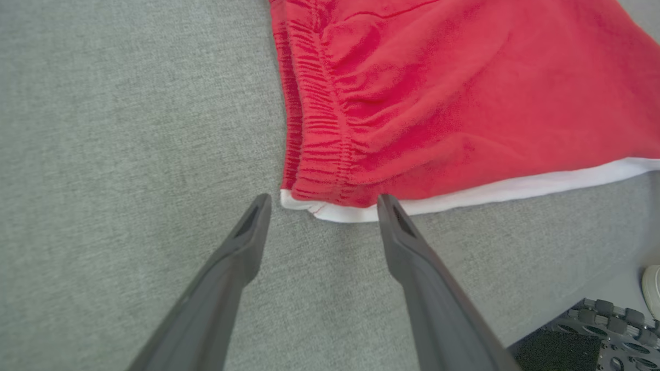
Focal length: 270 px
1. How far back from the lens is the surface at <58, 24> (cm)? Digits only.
12
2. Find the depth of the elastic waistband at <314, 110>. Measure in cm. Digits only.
11
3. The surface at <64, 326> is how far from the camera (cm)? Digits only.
10
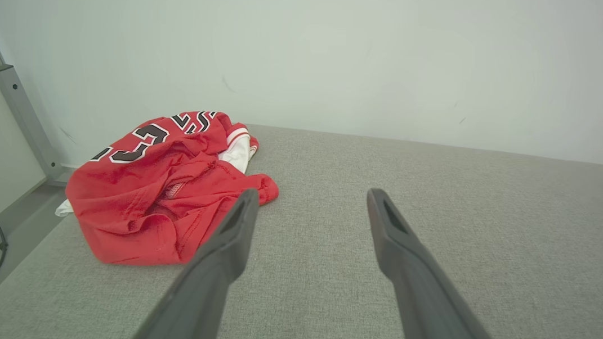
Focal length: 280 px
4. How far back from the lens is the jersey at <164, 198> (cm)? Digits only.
31
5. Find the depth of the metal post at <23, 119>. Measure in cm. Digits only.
67
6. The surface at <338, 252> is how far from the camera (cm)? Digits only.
28
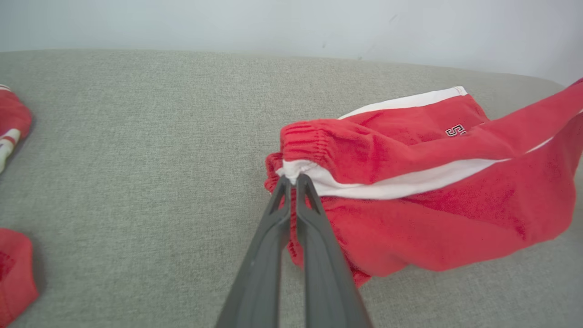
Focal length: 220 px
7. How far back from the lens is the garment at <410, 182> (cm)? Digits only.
12
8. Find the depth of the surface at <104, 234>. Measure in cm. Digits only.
13
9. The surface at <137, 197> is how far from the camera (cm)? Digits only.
15
